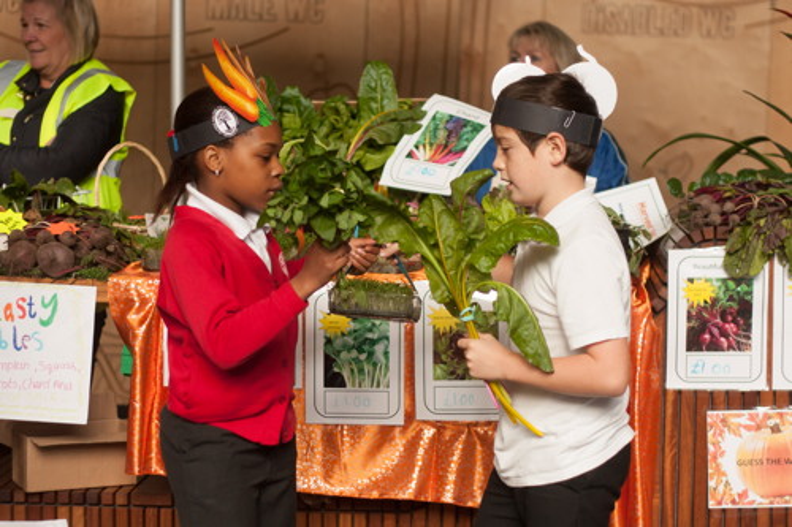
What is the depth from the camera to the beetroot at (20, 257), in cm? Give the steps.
Edges: (21, 240), (21, 274)
Physical span parallel to the image plane ~ 9.4 cm
Span in pixels = 274 - 240 = 34 px
Focal length ~ 1130 px
Depth = focal length * physical span / span in pixels = 1130 * 9.4 / 34 = 312.4 cm
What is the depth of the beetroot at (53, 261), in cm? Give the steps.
Edges: (36, 259), (75, 259)
Physical span parallel to the image plane ~ 10.9 cm
Span in pixels = 75 - 36 = 39 px
Depth = focal length * physical span / span in pixels = 1130 * 10.9 / 39 = 315.8 cm
